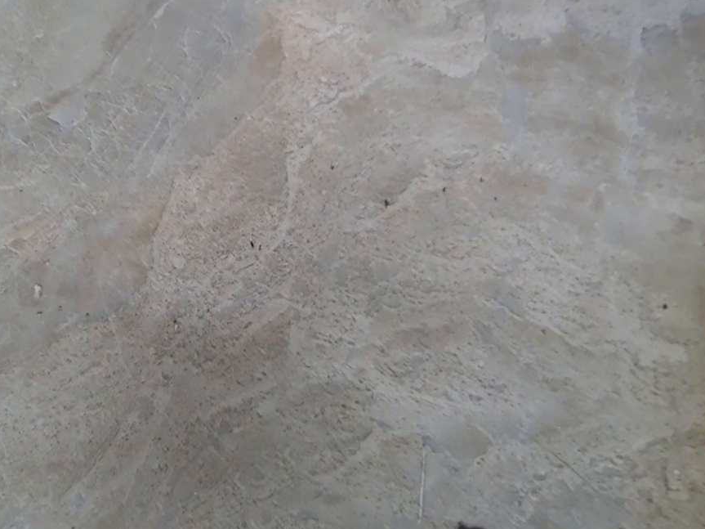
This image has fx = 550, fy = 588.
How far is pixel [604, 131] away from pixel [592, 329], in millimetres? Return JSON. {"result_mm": 86}
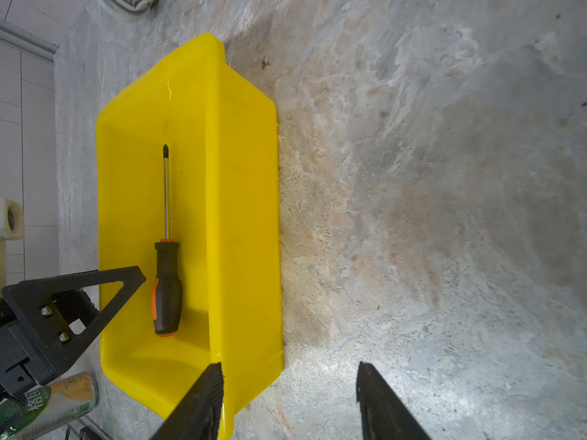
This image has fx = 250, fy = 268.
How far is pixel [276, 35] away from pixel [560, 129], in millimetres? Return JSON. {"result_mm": 209}
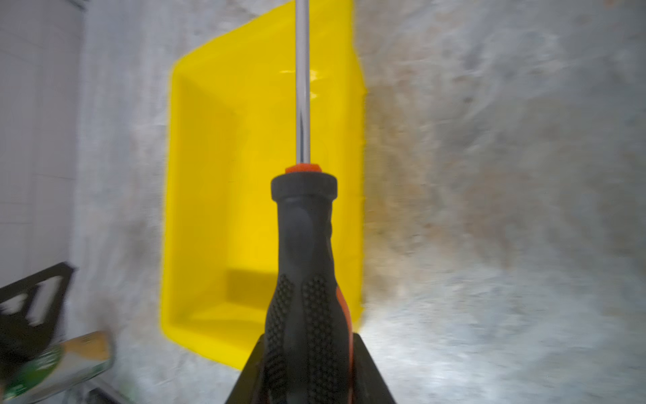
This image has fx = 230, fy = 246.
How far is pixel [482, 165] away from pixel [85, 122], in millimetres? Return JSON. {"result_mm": 686}
